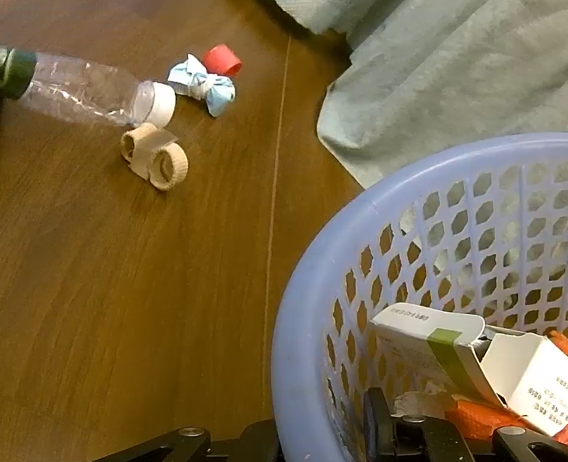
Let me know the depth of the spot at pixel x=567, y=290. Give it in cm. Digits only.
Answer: 19.7
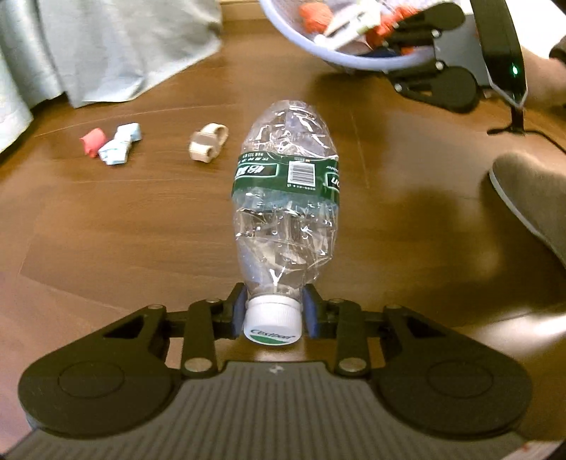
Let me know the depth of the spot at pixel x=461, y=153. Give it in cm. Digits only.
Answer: 27.5
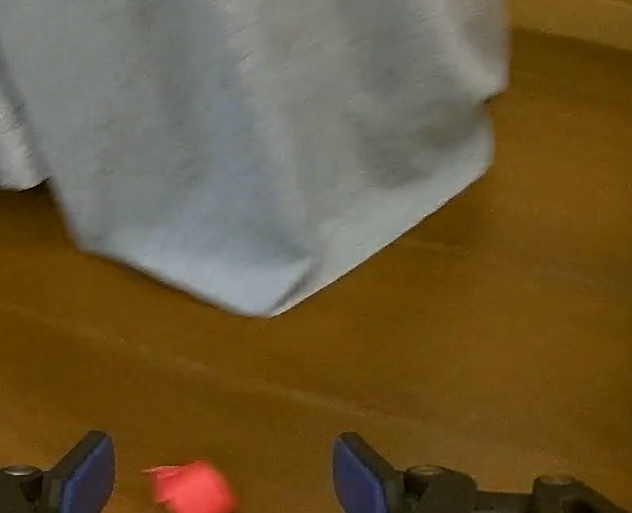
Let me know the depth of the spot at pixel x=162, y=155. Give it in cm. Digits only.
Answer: 36.7
